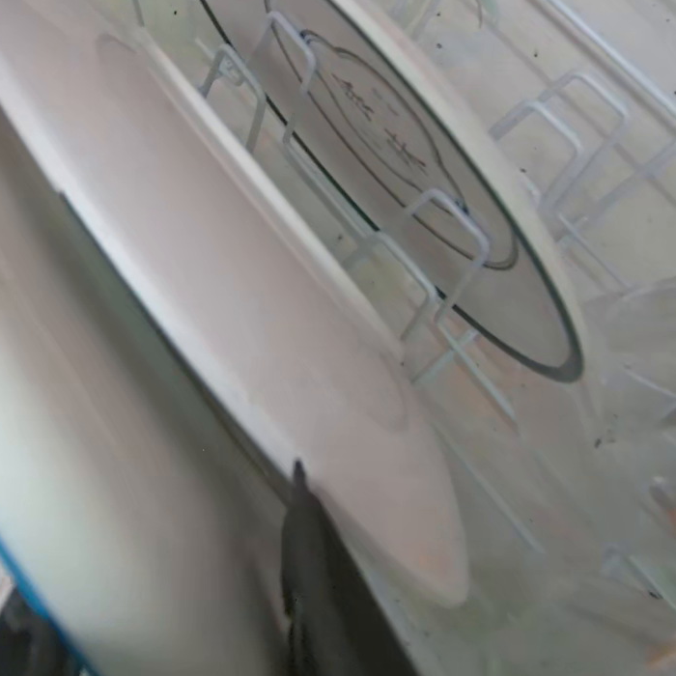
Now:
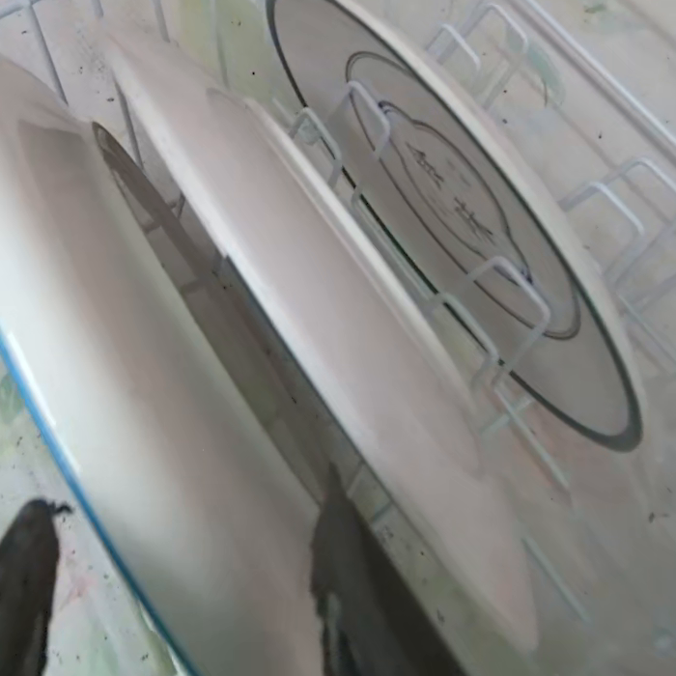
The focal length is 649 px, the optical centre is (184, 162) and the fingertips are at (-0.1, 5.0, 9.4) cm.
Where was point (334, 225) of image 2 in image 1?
[240, 179]
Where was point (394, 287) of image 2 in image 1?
[308, 239]
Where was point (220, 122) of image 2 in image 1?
[109, 75]
